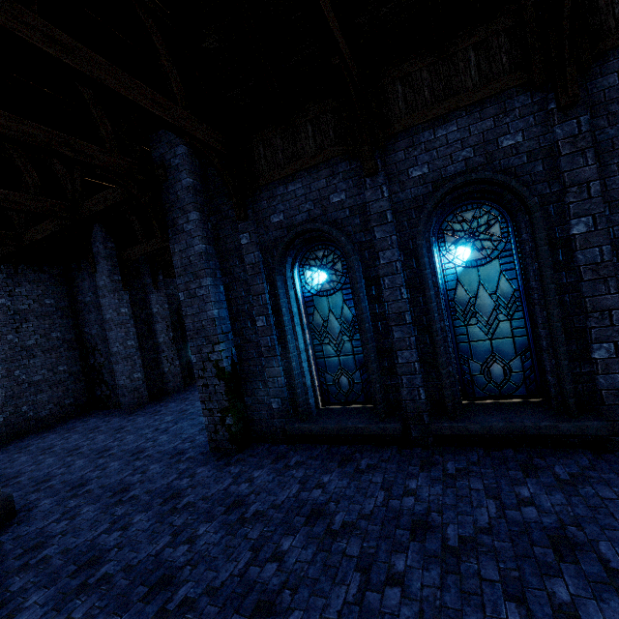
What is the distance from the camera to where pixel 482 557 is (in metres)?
3.44

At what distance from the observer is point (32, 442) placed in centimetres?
1145

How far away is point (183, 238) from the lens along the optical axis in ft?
24.0

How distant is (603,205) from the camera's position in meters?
4.59

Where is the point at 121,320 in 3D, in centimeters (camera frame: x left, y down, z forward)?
(831, 49, 1367)

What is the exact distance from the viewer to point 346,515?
14.7 feet

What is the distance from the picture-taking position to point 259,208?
7.00m

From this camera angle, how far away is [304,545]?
4.08 m

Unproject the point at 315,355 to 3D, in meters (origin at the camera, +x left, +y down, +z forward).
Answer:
(-0.15, 1.07, 7.20)

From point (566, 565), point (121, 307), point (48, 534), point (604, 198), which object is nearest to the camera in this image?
point (566, 565)

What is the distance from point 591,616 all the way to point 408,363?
3.67 m

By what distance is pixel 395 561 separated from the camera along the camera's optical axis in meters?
3.59

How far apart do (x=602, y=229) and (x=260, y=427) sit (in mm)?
7465

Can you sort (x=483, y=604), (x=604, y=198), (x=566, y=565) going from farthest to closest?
(x=604, y=198) > (x=566, y=565) > (x=483, y=604)

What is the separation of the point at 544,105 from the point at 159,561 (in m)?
8.80

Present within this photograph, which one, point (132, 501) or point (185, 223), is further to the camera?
point (185, 223)

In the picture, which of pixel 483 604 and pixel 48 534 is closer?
pixel 483 604

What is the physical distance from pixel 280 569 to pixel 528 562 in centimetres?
277

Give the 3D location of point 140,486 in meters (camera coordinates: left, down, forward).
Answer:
(3.55, 3.73, 6.51)

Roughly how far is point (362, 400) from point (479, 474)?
2.55 meters

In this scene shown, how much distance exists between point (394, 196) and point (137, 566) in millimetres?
7084

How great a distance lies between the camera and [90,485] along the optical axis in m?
7.04

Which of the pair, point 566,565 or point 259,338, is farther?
point 259,338
